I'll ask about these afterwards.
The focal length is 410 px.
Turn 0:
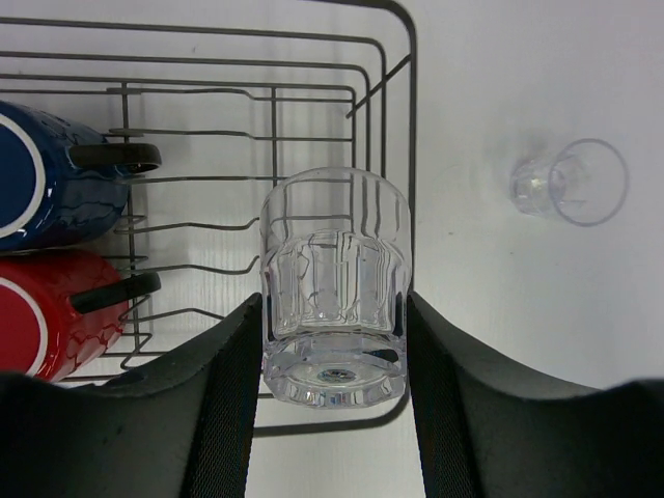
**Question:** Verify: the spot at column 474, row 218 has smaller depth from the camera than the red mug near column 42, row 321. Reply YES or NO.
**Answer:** NO

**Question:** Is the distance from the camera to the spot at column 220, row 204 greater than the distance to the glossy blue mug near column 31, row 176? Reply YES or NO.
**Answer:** YES

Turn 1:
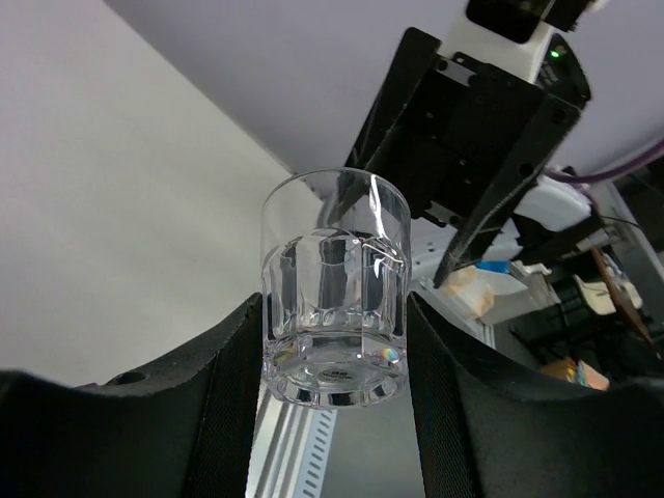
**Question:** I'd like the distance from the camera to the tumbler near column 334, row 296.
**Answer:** Estimated at 12.9 cm.

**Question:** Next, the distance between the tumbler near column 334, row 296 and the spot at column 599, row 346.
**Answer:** 440.3 cm or so.

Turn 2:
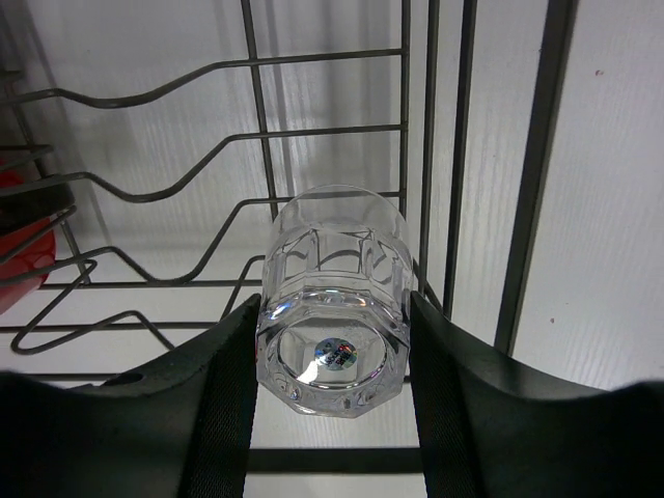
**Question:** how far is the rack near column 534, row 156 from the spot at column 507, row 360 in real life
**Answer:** Close to 4.5 cm.

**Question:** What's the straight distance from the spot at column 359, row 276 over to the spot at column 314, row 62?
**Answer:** It's about 10.7 cm.

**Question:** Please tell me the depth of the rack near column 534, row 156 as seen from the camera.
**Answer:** Roughly 9.0 cm.

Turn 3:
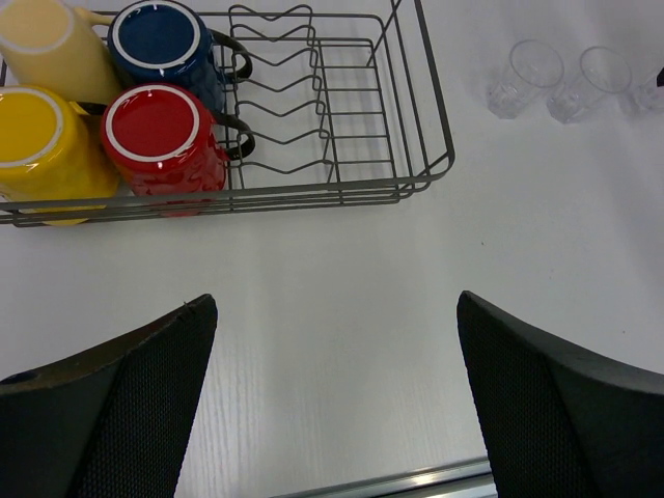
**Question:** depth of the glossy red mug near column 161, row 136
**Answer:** Estimated at 31.1 cm.

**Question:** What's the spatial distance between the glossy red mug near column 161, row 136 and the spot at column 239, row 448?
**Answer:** About 27.0 cm, straight-line.

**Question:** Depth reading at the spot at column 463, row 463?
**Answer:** 37.6 cm from the camera.

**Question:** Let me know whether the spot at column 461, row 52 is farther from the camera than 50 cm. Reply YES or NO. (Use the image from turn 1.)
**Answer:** NO

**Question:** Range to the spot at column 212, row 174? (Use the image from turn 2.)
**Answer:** 21.0 cm from the camera.

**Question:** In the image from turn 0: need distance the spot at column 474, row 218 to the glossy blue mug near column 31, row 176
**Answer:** Estimated: 31.7 cm.

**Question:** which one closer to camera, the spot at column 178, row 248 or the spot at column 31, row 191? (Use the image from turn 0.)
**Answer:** That's the spot at column 31, row 191.

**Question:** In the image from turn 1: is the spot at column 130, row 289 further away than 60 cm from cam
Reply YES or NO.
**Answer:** NO

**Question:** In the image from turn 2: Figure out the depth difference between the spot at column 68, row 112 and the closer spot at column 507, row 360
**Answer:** Depth difference is 11.3 cm.

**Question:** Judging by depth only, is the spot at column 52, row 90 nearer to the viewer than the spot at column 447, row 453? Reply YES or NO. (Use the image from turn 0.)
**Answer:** NO

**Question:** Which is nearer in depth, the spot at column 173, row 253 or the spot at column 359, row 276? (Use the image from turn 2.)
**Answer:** The spot at column 359, row 276, by the look of it.

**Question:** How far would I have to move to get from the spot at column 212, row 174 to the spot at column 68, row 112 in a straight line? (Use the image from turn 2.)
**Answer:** Looks like 7.5 cm.

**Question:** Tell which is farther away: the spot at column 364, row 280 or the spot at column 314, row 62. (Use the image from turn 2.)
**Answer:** My answer is the spot at column 314, row 62.

